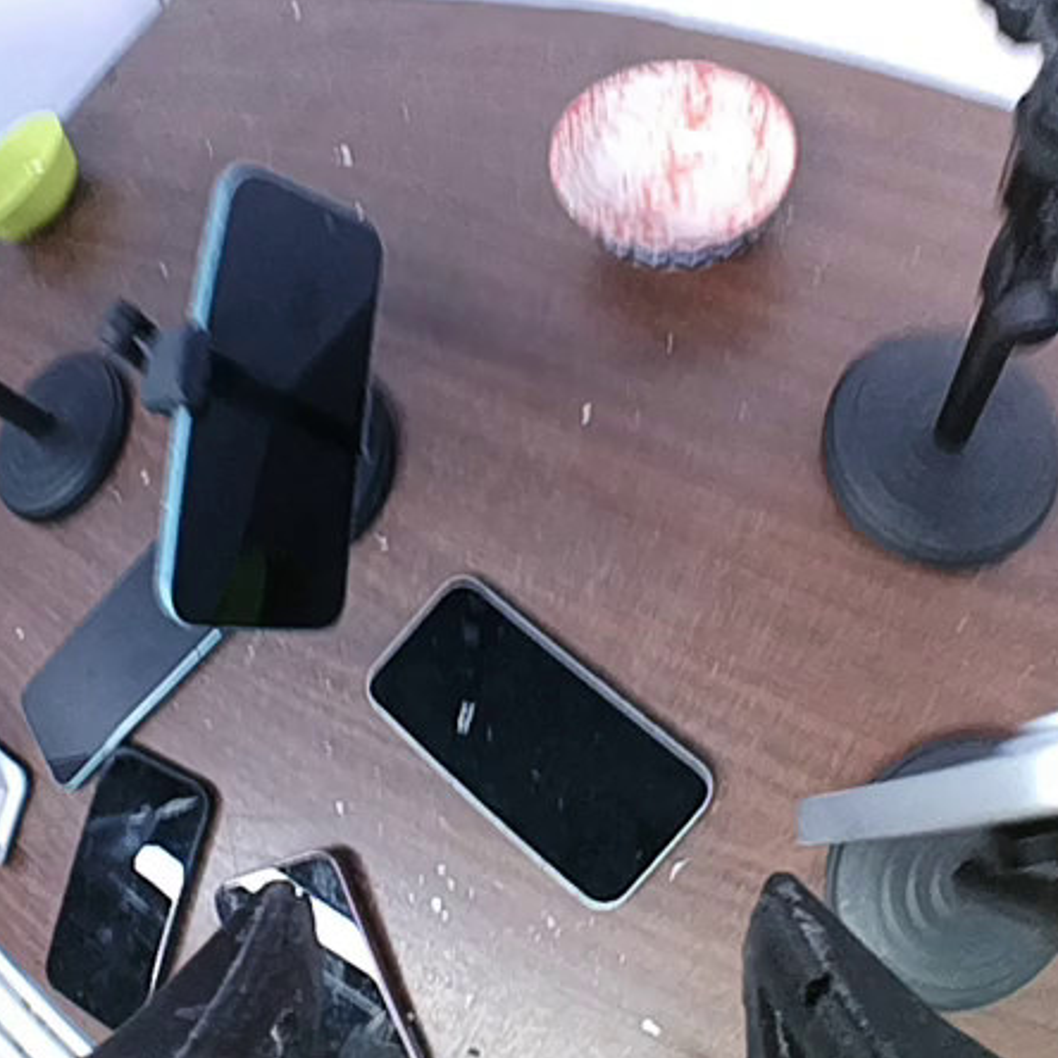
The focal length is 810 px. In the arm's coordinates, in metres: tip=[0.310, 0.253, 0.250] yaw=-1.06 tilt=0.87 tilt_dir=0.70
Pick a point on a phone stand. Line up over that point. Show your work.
Phone stand: at (182, 372)
Spot straight below the gripper: (656, 860)
Error right in the picture ≈ -0.112 m
Error up in the picture ≈ 0.134 m
Picture right, in the arm's axes = (cos(yaw), sin(yaw)) = (cos(-1.06), sin(-1.06)) = (0.489, -0.872)
Picture up, in the arm's axes = (-sin(yaw), cos(yaw)) = (0.872, 0.489)
Move = error right × picture right + error up × picture up = -0.112 × (0.489, -0.872) + 0.134 × (0.872, 0.489) = (0.062, 0.163) m
New position = tip + move = (0.310, 0.253) + (0.062, 0.163) = (0.372, 0.416) m
Length of the move = √(0.062² + 0.163²) = 0.174 m
Lined up before the move (within 0.02 m)? 0.174 ≥ 0.02, so no
